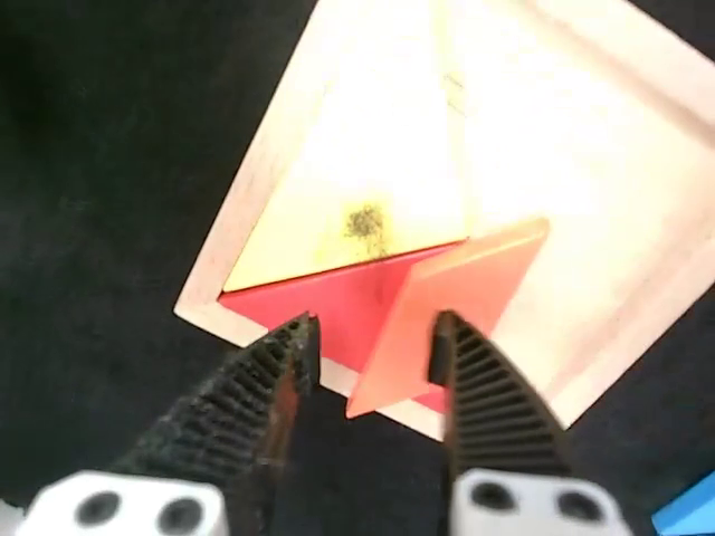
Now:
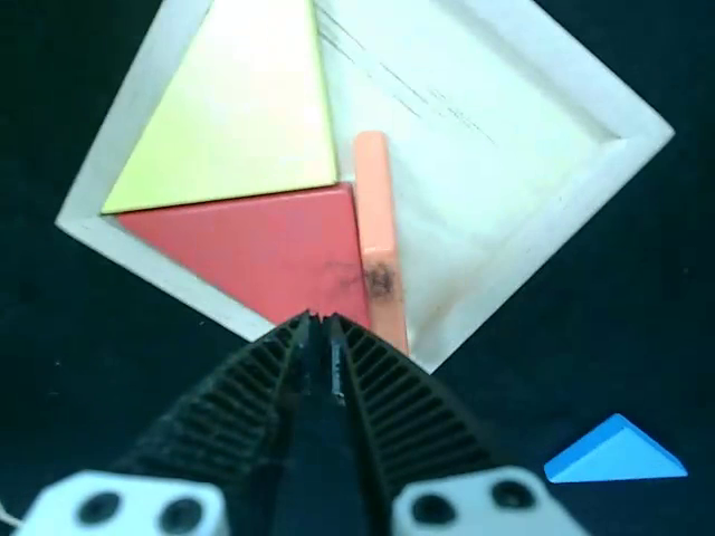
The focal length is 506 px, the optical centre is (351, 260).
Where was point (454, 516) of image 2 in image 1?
on the gripper
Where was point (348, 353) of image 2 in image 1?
on the gripper
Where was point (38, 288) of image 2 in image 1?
[153, 369]
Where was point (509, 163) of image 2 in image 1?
[632, 214]
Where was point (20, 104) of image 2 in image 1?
[137, 197]
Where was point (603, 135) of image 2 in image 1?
out of view
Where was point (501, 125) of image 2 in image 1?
[622, 178]
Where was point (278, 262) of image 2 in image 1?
[394, 330]
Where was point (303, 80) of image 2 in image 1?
[419, 153]
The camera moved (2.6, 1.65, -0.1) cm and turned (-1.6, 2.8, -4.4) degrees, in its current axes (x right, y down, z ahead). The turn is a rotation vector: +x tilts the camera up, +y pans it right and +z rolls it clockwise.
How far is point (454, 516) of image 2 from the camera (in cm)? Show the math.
Match in image 1: it moves with the camera, so can't triangulate
Estimated depth ≈ 7.3 cm
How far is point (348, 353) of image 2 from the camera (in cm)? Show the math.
Match in image 1: it moves with the camera, so can't triangulate
Estimated depth ≈ 11.4 cm
